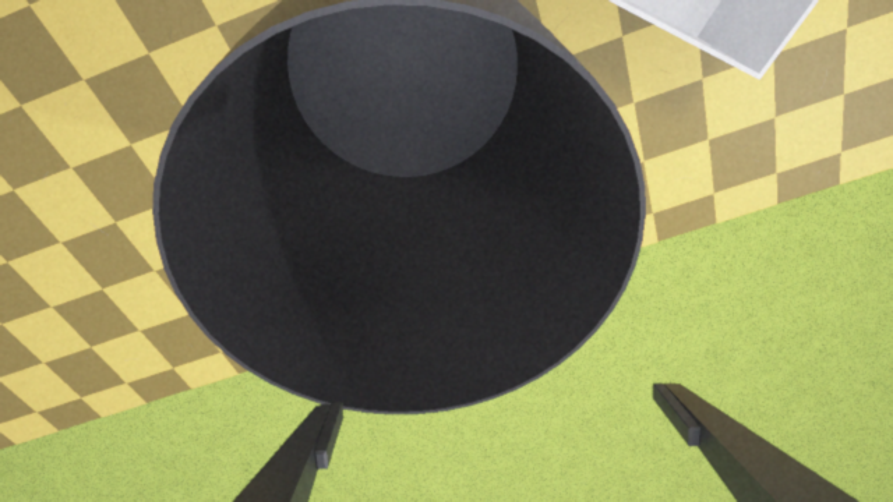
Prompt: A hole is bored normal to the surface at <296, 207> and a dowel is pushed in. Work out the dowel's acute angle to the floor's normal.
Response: ~87°

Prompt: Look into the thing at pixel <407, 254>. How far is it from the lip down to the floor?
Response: ~152 mm

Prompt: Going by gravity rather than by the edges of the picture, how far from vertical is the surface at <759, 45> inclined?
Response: ~0°

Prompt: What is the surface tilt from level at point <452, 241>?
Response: ~87°

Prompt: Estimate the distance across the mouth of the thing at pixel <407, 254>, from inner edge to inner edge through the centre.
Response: ~121 mm

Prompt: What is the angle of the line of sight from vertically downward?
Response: ~34°

